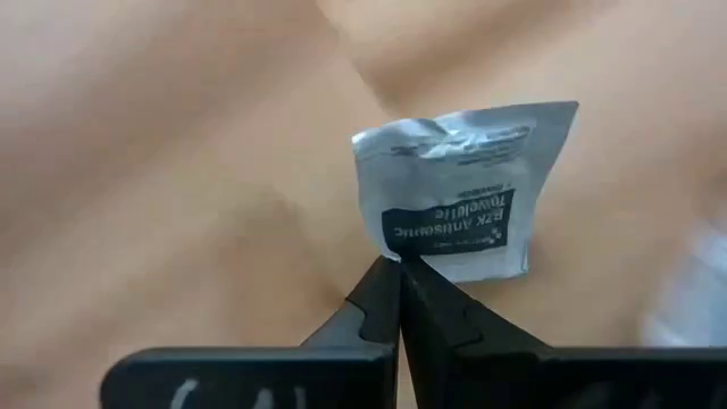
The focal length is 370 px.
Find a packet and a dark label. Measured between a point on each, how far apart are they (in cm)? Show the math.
Packet: pixel (452, 169), depth ≈ 8.1 cm
Dark label: pixel (460, 227), depth ≈ 9.3 cm
Offset in the image plane ≈ 1.4 cm
Depth offset = 9.3 − 8.1 = 1.2 cm
Straight-line distance = √(offset in the image plane² + depth offset²) = √(1.4² + 1.2²) = 1.8 cm
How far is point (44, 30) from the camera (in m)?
0.112
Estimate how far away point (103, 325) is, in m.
0.114
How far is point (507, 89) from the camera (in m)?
0.102
